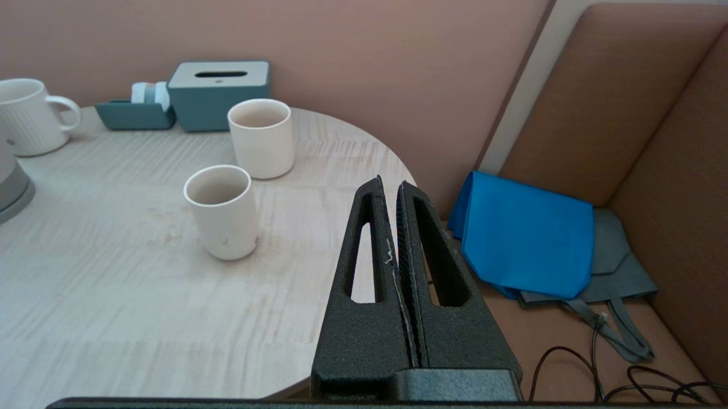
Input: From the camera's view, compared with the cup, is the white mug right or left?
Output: Left
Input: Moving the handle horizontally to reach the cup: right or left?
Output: Right
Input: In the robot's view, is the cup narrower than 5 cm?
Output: Nope
